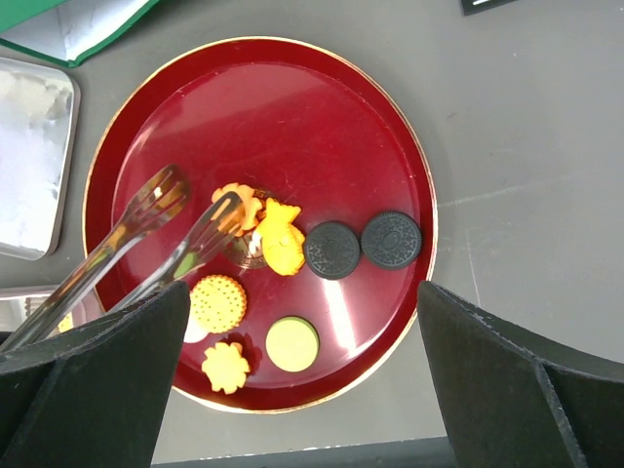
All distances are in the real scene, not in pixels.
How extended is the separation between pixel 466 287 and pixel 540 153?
0.370 ft

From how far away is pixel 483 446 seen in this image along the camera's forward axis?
0.10 m

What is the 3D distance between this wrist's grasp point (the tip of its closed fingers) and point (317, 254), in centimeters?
15.2

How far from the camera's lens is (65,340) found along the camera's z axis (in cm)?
8.7

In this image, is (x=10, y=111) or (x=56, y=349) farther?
(x=10, y=111)

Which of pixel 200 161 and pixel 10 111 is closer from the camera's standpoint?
pixel 200 161

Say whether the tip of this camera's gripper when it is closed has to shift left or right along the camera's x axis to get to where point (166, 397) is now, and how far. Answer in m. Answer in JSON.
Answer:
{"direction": "left", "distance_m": 0.044}

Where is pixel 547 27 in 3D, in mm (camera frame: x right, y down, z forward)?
(172, -153, 275)

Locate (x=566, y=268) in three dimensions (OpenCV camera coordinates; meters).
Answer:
(0.188, 0.023, 0.278)

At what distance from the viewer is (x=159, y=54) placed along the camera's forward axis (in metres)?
0.34

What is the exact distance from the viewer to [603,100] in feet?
0.88

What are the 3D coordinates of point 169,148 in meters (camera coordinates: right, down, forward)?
(-0.128, -0.080, 0.342)

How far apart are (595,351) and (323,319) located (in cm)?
20.2

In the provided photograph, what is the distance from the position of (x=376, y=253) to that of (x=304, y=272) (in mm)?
64

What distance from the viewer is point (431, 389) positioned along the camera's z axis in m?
0.30

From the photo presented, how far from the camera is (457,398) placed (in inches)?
4.34

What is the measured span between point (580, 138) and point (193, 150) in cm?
30.5

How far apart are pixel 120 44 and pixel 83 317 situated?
250 mm

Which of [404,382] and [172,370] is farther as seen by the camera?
[404,382]

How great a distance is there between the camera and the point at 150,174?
0.35 metres

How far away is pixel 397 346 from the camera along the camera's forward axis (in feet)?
1.01

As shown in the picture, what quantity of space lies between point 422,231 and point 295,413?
0.621ft

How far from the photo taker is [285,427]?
0.33 metres

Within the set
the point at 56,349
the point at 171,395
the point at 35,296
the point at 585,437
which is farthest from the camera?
the point at 171,395

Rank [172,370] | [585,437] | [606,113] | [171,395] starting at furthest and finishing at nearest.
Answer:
[171,395], [606,113], [172,370], [585,437]

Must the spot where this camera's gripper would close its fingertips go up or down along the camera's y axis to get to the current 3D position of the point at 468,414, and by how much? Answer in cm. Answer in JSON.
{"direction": "down", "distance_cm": 2.8}

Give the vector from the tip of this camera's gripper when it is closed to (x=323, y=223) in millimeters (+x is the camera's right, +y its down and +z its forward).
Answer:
(13, -31, 152)
